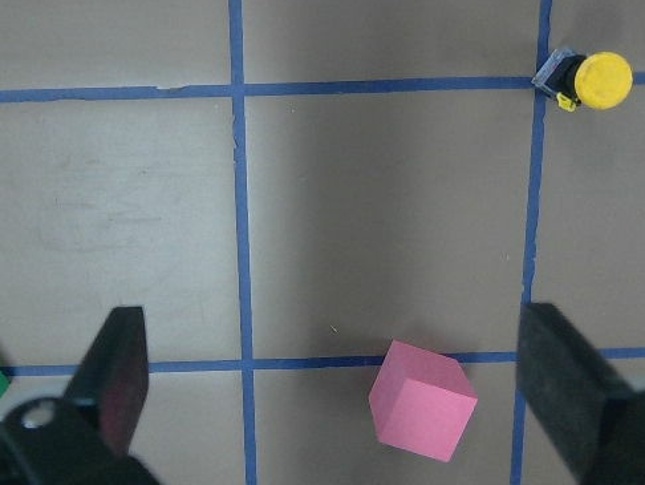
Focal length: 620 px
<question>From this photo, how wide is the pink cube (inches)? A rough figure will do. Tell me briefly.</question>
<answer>About 3 inches, judging by the image.</answer>
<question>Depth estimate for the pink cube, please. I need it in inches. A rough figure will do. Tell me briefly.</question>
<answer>19 inches from the camera.</answer>
